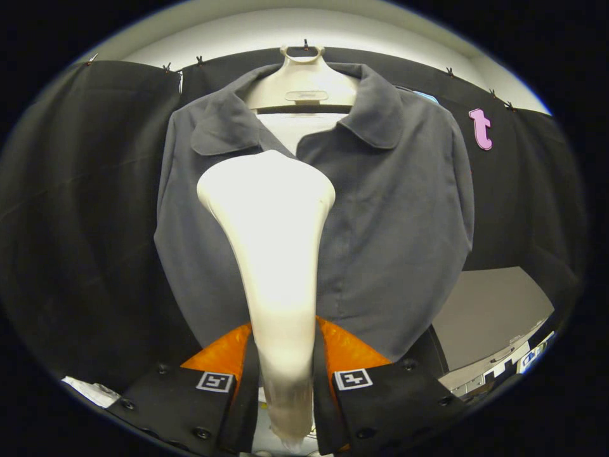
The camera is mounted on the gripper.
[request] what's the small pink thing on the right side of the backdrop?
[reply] a letter t
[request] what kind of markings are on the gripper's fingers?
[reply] black and white square tags
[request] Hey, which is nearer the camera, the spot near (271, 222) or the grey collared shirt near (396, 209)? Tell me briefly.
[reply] The spot near (271, 222) is nearer.
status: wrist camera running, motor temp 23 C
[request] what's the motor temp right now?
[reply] 23 C
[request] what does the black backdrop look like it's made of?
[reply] fabric
